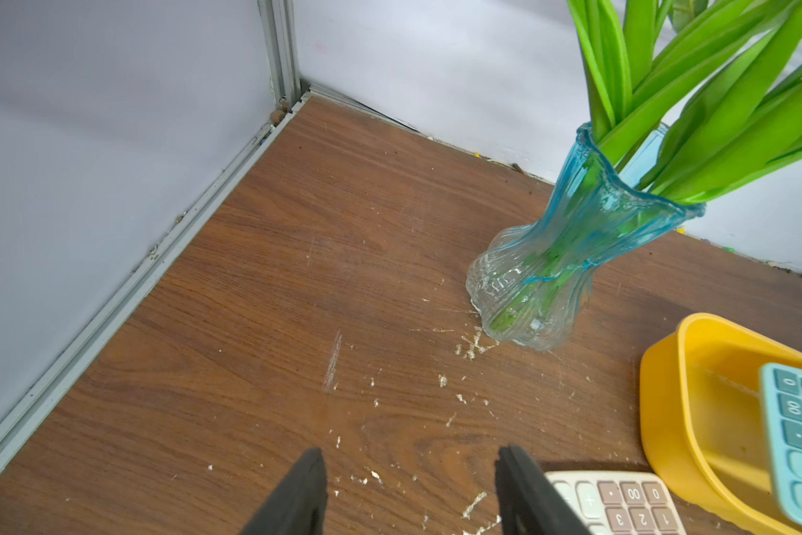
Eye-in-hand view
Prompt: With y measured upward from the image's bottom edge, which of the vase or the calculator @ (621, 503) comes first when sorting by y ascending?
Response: the calculator

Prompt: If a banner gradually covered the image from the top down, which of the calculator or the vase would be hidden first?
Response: the vase

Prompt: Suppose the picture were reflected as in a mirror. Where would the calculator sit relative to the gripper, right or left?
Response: left

